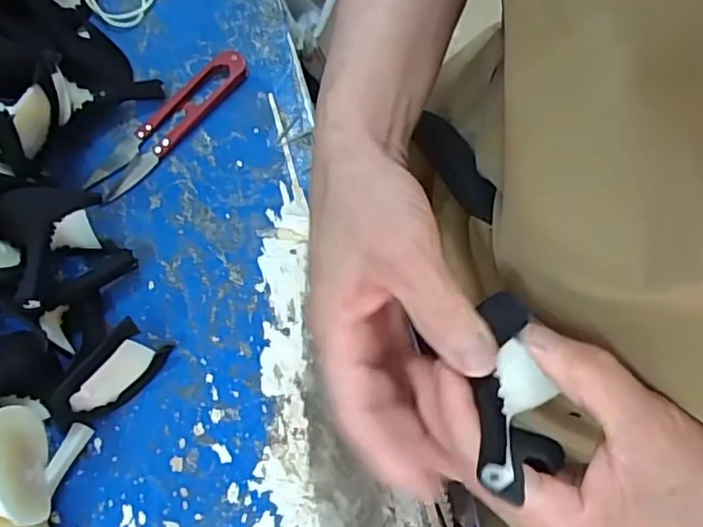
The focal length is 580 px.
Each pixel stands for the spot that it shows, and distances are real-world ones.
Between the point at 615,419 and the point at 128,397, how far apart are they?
0.757ft

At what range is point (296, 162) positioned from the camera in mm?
336

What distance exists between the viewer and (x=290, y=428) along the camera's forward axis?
29.7 centimetres

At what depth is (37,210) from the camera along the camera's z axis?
29.2 cm

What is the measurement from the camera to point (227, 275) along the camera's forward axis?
320mm

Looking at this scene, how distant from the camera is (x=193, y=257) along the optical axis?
0.323m

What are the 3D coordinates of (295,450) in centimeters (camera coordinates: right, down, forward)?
(-2.8, 9.5, 29.4)

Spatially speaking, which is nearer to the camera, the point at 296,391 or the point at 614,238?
the point at 614,238

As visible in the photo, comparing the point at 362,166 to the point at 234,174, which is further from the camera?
the point at 234,174

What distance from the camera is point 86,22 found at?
0.362 metres

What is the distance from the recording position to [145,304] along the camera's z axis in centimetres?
31.8

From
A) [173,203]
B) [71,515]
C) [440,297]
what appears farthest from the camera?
[173,203]

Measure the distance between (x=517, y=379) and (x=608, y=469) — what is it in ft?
0.143

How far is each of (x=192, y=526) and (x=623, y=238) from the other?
0.238 m

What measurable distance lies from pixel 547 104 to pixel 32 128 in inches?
10.08

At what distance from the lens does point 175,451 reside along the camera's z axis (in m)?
0.296

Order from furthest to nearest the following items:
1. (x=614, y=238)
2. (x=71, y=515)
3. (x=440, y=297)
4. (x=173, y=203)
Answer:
(x=173, y=203), (x=71, y=515), (x=440, y=297), (x=614, y=238)

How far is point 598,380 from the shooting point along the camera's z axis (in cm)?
20.9

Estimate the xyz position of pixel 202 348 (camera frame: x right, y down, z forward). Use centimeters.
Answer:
(-8.0, 4.5, 31.0)

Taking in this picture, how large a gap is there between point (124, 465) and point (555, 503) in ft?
0.689

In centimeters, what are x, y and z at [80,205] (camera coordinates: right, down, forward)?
(-13.8, -3.0, 29.5)

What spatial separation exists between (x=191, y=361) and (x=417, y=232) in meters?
0.155

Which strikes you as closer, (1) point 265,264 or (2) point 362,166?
(2) point 362,166
